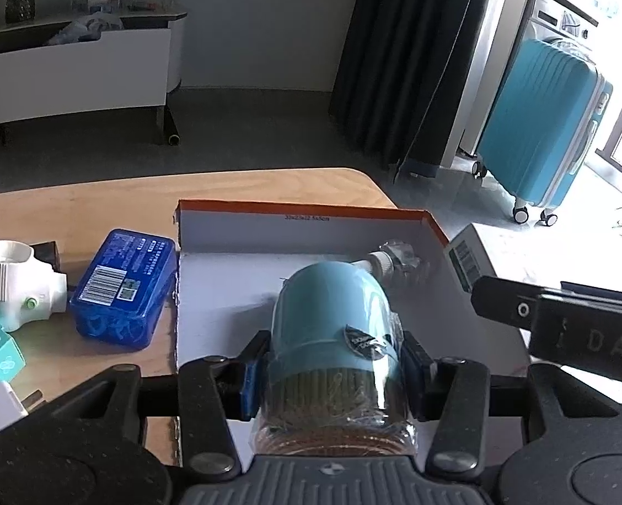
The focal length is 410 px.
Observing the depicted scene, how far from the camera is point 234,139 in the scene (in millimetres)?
1335

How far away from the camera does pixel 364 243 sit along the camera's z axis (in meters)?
0.365

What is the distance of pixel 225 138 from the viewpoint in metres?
1.332

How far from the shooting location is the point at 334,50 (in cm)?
153.6

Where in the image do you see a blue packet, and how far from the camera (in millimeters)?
[125,289], 254 millimeters

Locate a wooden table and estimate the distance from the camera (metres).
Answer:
(78,207), 0.359 metres

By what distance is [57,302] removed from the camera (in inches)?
9.64

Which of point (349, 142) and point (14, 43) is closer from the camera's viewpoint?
point (14, 43)

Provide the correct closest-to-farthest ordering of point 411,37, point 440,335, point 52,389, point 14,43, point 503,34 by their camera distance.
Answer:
1. point 52,389
2. point 440,335
3. point 14,43
4. point 411,37
5. point 503,34

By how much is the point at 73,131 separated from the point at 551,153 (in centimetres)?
158.6

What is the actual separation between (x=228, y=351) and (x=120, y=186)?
23.4 centimetres

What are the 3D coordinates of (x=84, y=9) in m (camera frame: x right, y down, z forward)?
(-0.684, -0.712, 0.926)

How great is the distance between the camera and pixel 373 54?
1.267 metres

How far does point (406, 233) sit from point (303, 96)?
4.702 feet

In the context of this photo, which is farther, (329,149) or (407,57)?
(329,149)

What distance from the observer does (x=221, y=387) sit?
99 millimetres

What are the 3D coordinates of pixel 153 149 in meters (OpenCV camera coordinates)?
(-0.500, -0.321, 1.201)

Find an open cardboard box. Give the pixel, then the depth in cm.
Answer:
[315,223], 34.7 cm

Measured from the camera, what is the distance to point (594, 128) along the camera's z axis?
1.049 meters

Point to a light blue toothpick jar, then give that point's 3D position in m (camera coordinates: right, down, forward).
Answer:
[332,311], at (0.006, 0.018, 0.122)

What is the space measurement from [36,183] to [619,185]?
2.760 meters
